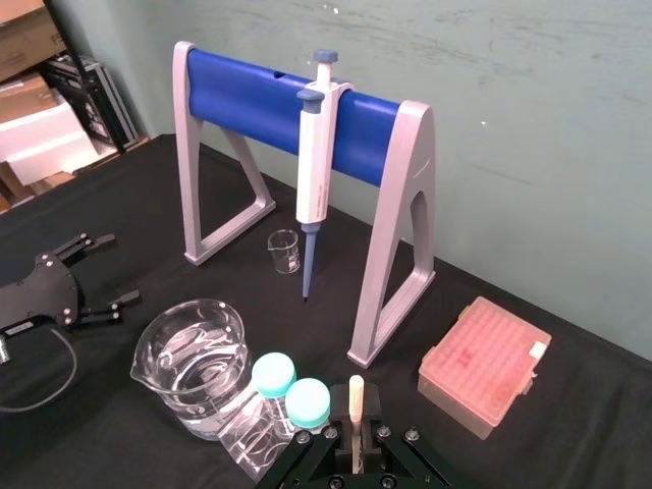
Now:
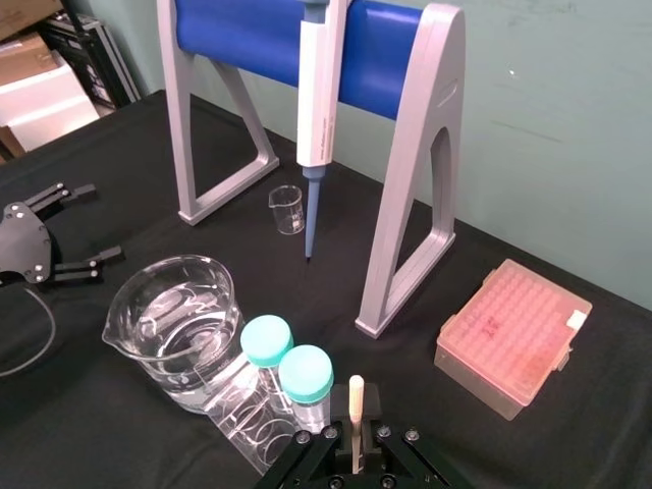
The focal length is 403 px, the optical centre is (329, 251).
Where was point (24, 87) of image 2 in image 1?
[25, 125]
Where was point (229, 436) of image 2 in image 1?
[238, 460]
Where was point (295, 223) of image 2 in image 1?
[292, 263]
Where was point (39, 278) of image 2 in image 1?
[67, 321]
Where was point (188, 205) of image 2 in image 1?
[194, 247]
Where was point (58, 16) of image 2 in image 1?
[59, 58]
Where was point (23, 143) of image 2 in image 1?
[22, 178]
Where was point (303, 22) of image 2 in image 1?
[302, 112]
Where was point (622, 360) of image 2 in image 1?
[580, 383]
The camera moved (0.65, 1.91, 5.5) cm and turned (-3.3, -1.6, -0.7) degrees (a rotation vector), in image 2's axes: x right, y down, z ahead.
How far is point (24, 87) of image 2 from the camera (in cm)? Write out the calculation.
Match in image 1: (25, 125)
Lens distortion: small
Corrected for the turn = (25, 125) rotated by (3.3, 1.6, 0.7) degrees = (38, 98)
Shift in x = 38 - 24 = 14 px
Pixels from centre = 38 - 329 = -291 px
Depth = (focal length * move right - pixels from centre * move ahead) / shift = (403 * 0.65 - (-291) * 5.5) / 14 = (261.95 - (-1600.5)) / 14 = 1862.45 / 14 = 133.0 cm
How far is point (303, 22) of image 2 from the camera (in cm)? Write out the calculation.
Match in image 1: (302, 112)
Lens distortion: small
Corrected for the turn = (302, 112) rotated by (3.3, 1.6, 0.7) degrees = (315, 85)
Shift in y = 85 - 22 = 63 px
Pixels from centre = 85 - 251 = -166 px
Depth = (focal length * move down - pixels from centre * move ahead) / shift = (403 * 1.91 - (-166) * 5.5) / 63 = (769.73 - (-913)) / 63 = 1682.73 / 63 = 26.7 cm
